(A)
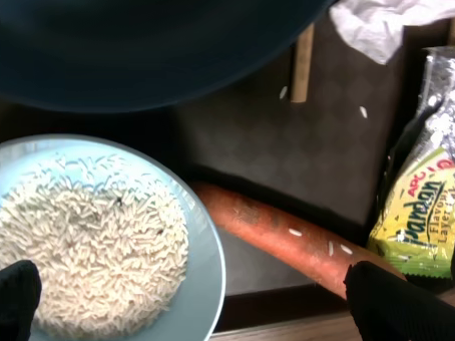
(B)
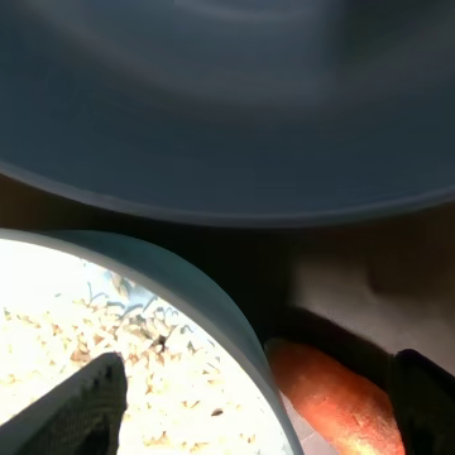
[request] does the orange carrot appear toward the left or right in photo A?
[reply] right
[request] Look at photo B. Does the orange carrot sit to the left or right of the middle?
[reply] right
